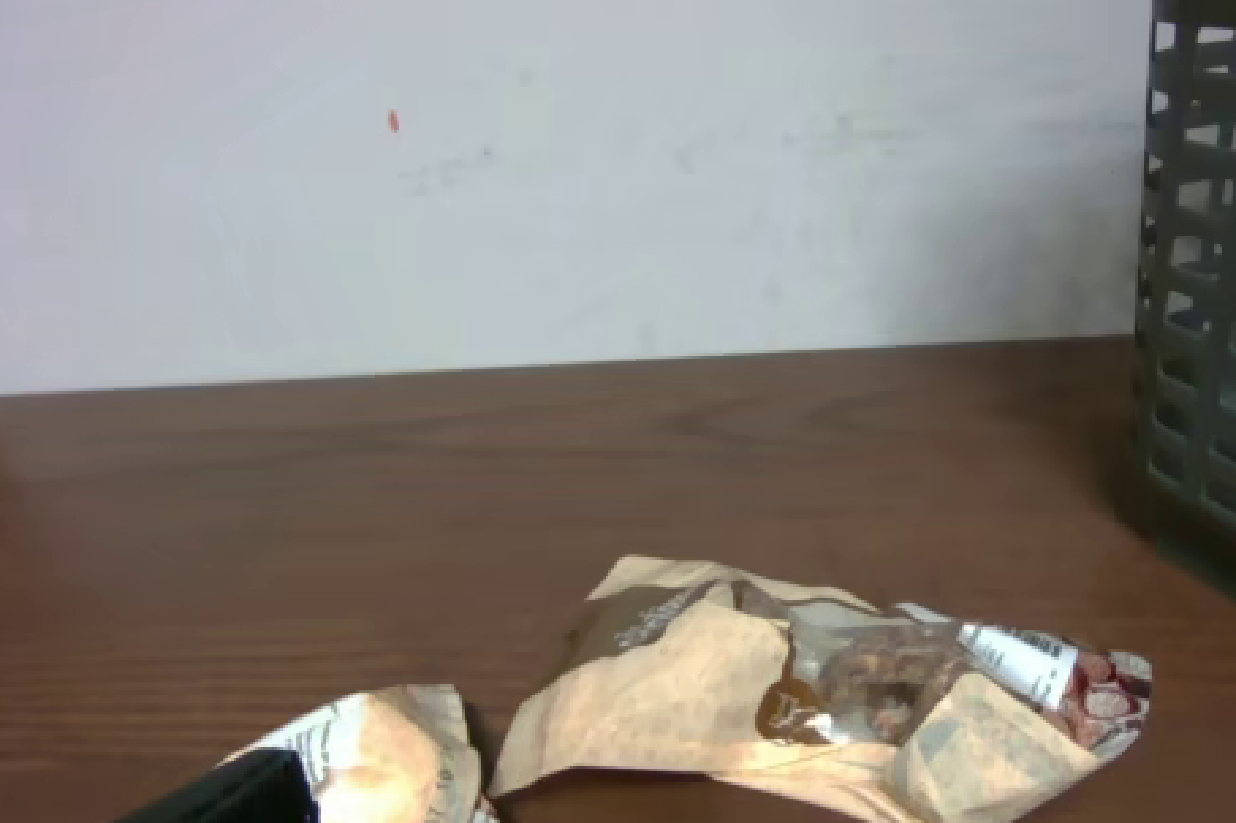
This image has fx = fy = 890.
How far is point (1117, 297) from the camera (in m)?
0.607
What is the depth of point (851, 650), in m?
0.310
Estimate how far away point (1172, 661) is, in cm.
34.3
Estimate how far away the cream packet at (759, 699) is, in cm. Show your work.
Physical size ≈ 18.5 cm
Opposite edges: (563, 673), (1123, 749)
Apparent size = √((1123 − 563)² + (749 − 673)²) = 565 px
Depth = focal length × physical size ÷ apparent size = 890 × 18.5 ÷ 565 = 29.1 cm
